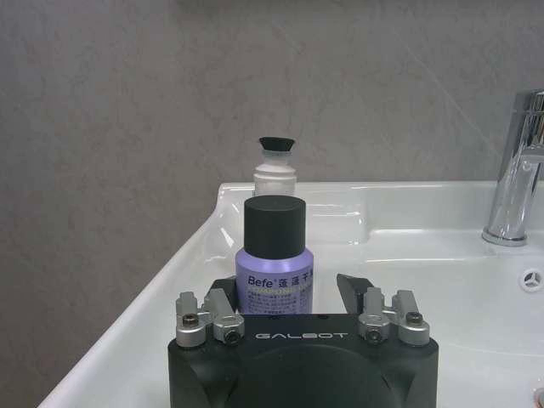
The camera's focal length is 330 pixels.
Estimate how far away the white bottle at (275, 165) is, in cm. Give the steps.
Physical size ~ 3.1 cm
Edges: (255, 166), (289, 165)
Size in pixels = sqrt((289 - 255)**2 + (166 - 165)**2) = 34 px
Depth = focal length * physical size / size in pixels = 330 * 3.1 / 34 = 30.1 cm
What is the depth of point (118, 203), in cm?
54.4
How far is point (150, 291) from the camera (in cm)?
24.6
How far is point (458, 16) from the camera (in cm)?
43.5
